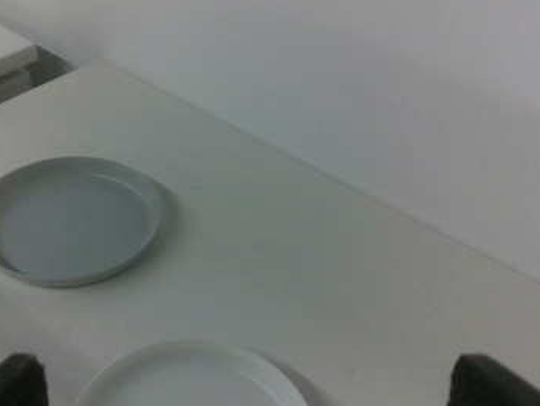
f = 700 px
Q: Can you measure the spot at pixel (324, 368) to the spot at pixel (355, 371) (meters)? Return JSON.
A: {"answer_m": 0.025}
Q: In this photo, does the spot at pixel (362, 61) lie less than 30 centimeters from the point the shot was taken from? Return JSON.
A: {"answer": false}
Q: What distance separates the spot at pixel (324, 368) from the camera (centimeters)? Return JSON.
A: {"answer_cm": 57.4}
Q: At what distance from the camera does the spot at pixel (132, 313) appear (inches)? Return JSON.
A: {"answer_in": 23.7}
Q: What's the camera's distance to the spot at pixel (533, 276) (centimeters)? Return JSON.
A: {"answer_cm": 68.0}
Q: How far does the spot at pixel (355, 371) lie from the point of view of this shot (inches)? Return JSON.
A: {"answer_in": 22.6}
